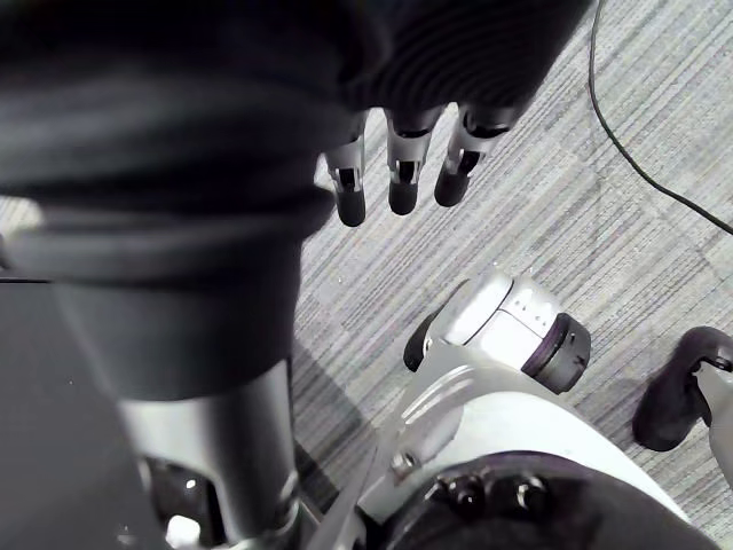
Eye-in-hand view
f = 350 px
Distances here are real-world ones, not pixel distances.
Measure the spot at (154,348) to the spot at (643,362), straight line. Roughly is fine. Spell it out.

Twenty-six inches

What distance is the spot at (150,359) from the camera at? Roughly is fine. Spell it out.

Two inches

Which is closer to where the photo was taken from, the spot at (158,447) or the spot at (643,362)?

The spot at (158,447)

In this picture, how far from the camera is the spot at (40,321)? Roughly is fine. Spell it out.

Fourteen inches

